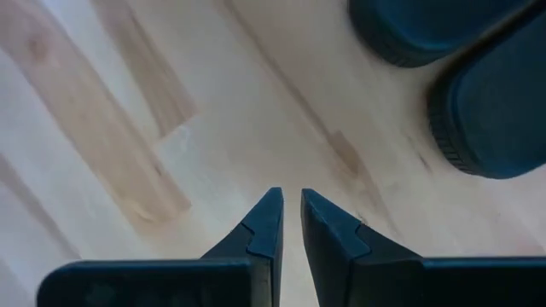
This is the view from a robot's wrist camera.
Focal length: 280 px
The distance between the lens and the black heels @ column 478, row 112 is 0.154 metres.
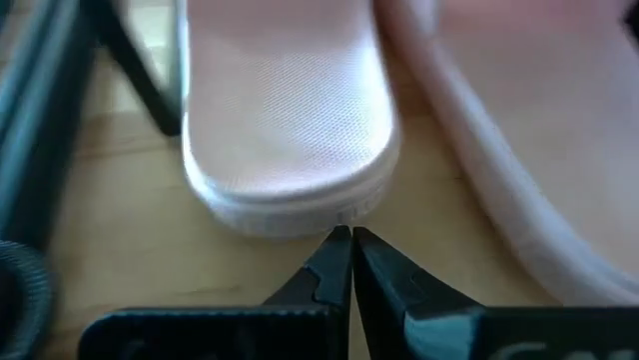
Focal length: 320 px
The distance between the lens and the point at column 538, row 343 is 0.036 metres.
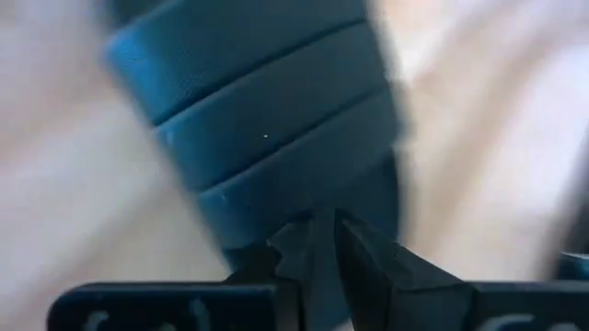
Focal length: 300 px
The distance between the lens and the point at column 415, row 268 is 0.063 metres.
